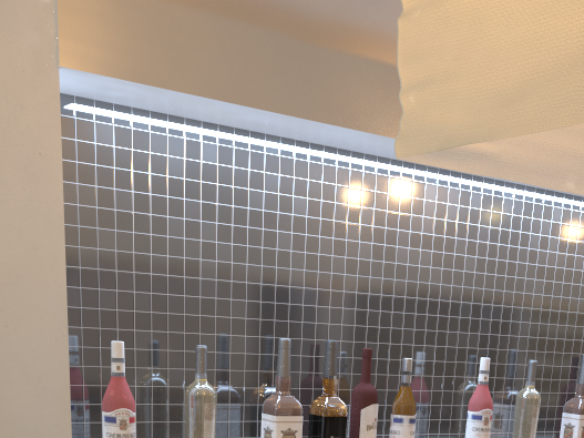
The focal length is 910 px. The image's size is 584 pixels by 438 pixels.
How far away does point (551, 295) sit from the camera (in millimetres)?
1835

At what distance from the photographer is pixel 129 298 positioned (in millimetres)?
1377

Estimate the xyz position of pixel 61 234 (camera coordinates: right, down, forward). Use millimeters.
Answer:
(-276, 22, 1207)

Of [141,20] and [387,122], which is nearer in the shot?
[141,20]

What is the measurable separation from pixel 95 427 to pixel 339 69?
0.59 meters

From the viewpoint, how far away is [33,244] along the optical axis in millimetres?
1189

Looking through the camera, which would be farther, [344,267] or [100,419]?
[344,267]

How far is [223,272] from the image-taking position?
4.79 feet

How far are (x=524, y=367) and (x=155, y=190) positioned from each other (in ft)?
2.61

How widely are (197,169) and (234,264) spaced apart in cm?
14

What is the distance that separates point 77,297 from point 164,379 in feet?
0.55

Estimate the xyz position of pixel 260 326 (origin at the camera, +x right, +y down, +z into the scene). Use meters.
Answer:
(-0.05, 0.16, 1.49)

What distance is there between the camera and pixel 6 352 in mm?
1155

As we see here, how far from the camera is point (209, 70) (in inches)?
52.2

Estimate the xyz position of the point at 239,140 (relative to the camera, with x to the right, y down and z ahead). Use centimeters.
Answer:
(-7, -10, 149)

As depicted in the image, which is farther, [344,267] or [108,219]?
[344,267]

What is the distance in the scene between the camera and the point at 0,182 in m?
1.18

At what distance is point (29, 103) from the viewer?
1205 millimetres

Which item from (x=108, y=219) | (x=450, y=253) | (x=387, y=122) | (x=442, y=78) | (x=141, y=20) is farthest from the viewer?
(x=450, y=253)

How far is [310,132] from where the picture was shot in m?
1.48

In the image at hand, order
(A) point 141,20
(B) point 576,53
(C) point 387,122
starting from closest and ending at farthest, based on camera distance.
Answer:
(B) point 576,53, (A) point 141,20, (C) point 387,122

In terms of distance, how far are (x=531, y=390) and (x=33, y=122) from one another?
0.95 meters

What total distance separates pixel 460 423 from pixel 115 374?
0.72m
